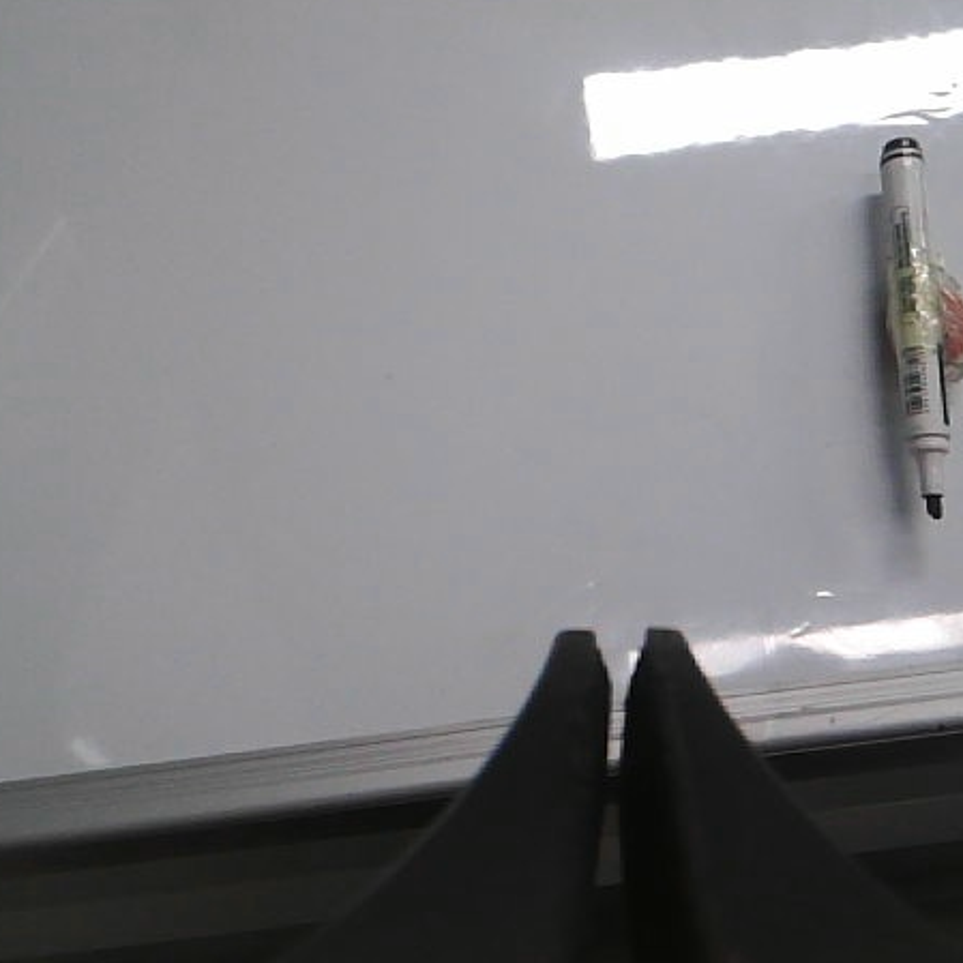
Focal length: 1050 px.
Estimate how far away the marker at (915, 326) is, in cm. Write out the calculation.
Physical size ≈ 13.1 cm
Opposite edges: (905, 138), (926, 510)
Size in the image = √((926 − 905)² + (510 − 138)²) = 373 px
Distance = focal length × physical size / size in the image = 1050 × 13.1 / 373 = 36.9 cm
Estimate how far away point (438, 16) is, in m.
0.418
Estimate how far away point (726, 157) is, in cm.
40.1
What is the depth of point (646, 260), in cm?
38.7
